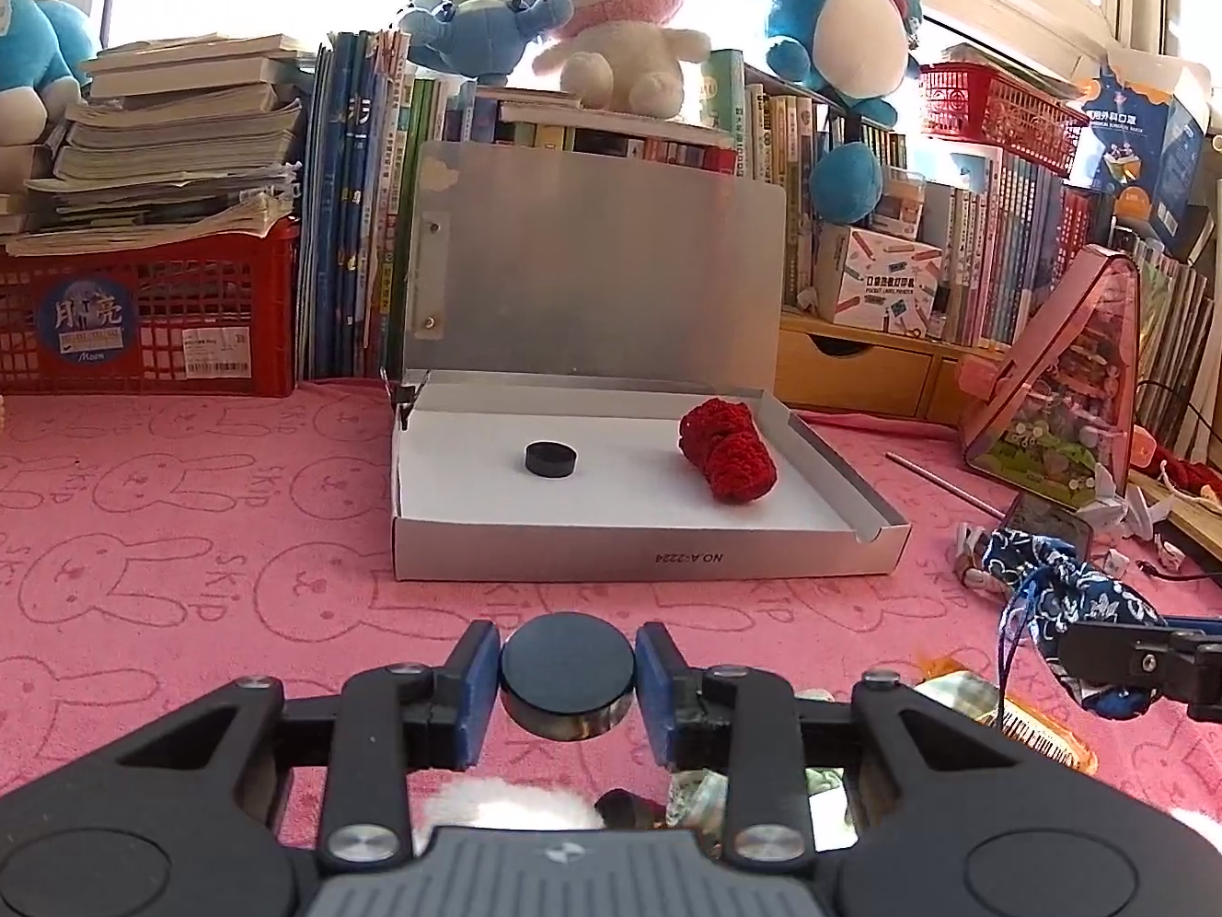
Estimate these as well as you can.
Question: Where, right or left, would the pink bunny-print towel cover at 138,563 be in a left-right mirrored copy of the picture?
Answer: Right

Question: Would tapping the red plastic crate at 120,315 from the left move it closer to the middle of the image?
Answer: Yes

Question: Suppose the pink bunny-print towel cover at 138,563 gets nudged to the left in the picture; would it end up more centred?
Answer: No

